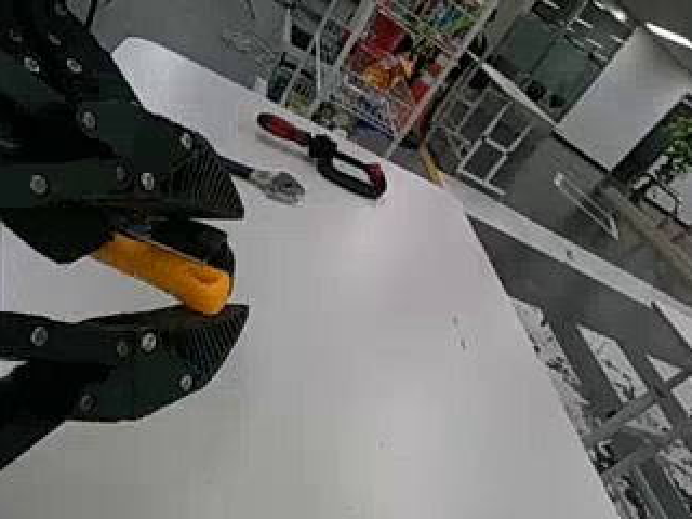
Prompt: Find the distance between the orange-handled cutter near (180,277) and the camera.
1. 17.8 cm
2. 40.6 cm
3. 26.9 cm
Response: 1. 17.8 cm

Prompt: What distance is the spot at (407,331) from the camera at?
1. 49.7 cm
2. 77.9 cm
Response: 1. 49.7 cm

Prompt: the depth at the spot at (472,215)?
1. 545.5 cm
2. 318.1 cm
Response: 2. 318.1 cm

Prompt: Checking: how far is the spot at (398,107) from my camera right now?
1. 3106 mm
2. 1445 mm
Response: 2. 1445 mm

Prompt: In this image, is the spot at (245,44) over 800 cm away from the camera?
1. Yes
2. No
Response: 2. No

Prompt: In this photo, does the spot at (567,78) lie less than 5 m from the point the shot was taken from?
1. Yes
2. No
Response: 2. No

